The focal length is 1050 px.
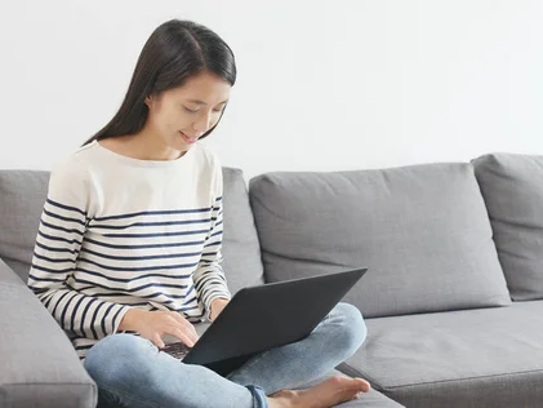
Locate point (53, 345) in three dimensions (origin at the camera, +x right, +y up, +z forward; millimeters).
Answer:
(-307, -199, 1497)

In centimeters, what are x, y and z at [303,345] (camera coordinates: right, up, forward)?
(6, -26, 191)

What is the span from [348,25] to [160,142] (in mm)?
1096

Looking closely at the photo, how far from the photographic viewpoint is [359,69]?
3.00 metres

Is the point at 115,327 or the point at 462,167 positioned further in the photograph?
the point at 462,167

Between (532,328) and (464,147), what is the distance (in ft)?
2.75

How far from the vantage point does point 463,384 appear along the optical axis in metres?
2.11

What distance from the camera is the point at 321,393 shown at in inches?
73.2

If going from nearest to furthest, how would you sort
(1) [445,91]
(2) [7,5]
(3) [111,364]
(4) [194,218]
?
(3) [111,364]
(4) [194,218]
(2) [7,5]
(1) [445,91]

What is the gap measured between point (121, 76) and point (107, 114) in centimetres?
10

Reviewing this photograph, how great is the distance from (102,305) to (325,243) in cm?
88

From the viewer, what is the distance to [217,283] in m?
2.11

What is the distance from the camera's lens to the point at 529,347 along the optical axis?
90.2 inches

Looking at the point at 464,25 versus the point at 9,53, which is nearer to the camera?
the point at 9,53

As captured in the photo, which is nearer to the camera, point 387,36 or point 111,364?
point 111,364

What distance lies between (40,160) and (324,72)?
83cm

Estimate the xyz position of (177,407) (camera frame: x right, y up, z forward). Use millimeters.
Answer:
(-147, -317, 1650)

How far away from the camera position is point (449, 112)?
10.3 feet

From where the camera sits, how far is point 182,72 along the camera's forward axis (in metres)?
1.91

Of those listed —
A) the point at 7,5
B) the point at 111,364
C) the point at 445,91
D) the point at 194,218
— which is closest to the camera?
the point at 111,364

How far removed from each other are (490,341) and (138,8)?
1.21 meters

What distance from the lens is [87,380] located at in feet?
4.60

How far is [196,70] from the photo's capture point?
1.91m
